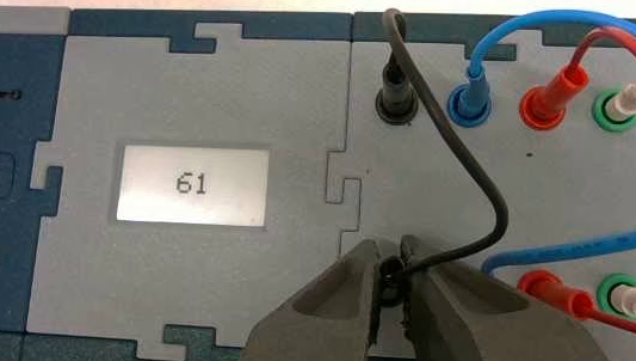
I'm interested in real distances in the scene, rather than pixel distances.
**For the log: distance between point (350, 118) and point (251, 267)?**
about 5.8 cm

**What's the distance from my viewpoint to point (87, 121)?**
about 18.1 cm

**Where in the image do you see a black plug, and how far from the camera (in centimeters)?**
(396, 93), 14.5 cm

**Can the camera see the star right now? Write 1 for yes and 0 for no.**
0

